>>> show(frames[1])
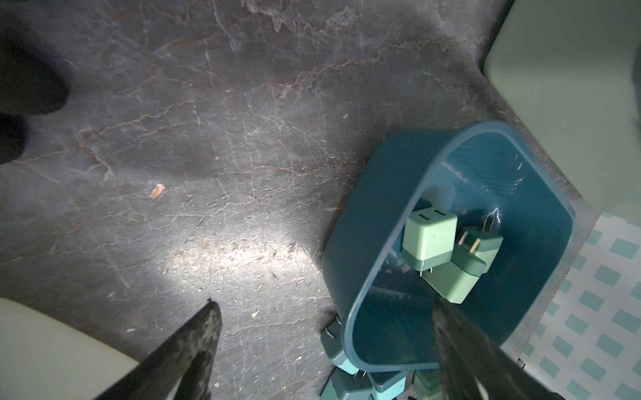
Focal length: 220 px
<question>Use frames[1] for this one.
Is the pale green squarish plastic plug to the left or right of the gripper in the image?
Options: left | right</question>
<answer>right</answer>
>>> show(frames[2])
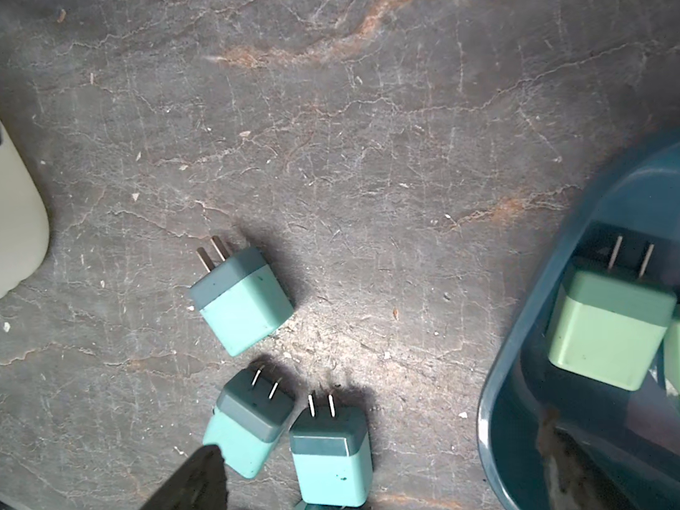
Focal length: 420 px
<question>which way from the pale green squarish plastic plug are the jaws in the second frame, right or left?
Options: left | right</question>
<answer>left</answer>
